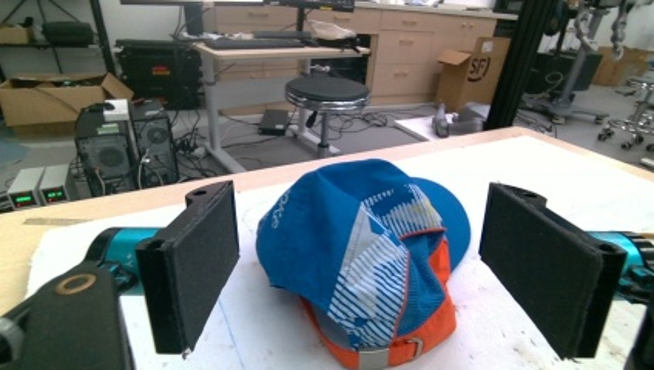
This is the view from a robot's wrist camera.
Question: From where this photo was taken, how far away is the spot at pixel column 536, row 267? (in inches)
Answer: Depth: 3.1 in.

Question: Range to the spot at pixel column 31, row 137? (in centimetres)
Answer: Estimated at 197.5 cm.

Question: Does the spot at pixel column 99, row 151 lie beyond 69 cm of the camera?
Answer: Yes

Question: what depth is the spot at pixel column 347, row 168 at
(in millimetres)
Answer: Estimated at 261 mm.

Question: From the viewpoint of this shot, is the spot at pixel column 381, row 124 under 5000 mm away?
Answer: Yes

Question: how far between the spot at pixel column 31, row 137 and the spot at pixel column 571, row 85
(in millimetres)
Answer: Estimated: 4297 mm.

